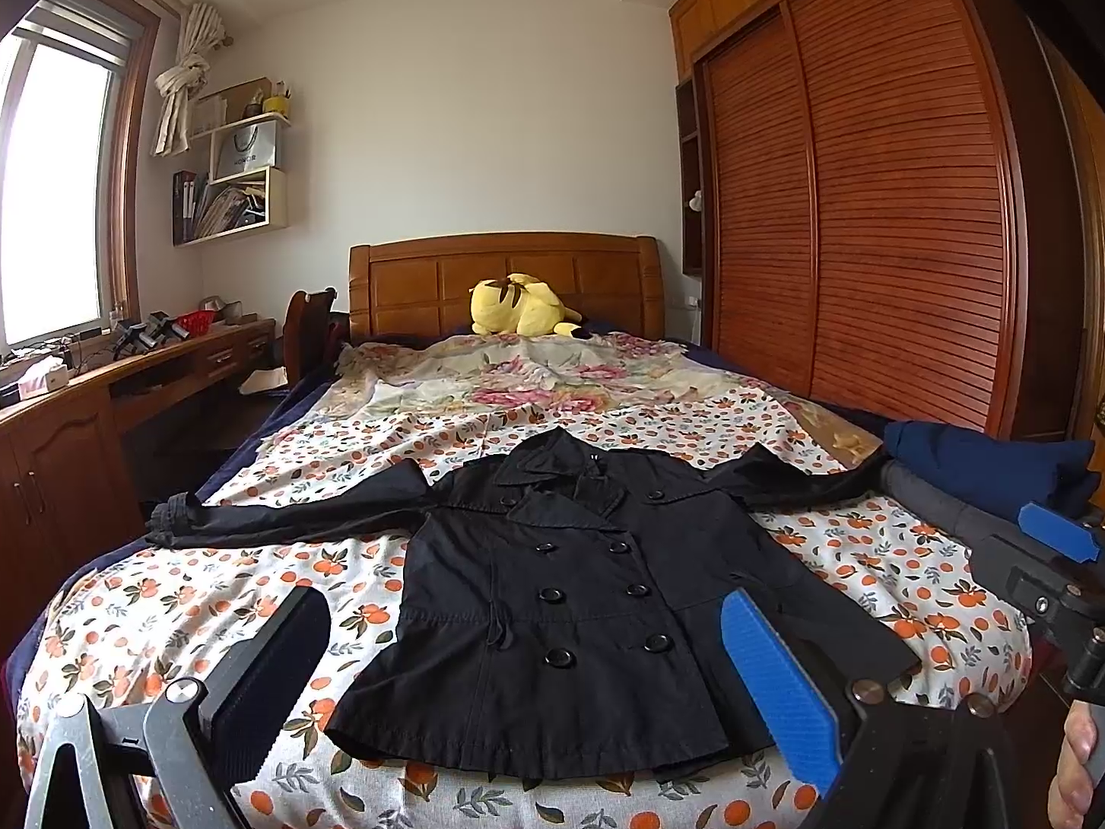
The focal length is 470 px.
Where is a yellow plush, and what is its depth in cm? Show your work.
Position in the image: (522, 309)
Edge pixels: (469, 304), (566, 304)
Size in the image = 566 - 469 = 97 px
Real size ≈ 38.2 cm
Depth = focal length * real size / size in the image = 470 * 38.2 / 97 = 185.1 cm
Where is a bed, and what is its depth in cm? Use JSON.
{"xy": [179, 620], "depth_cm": 39.0}
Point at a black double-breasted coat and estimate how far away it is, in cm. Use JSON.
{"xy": [560, 598], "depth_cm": 45.8}
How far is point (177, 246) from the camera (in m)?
1.518
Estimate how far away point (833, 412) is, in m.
0.870
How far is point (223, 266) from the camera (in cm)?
172.5
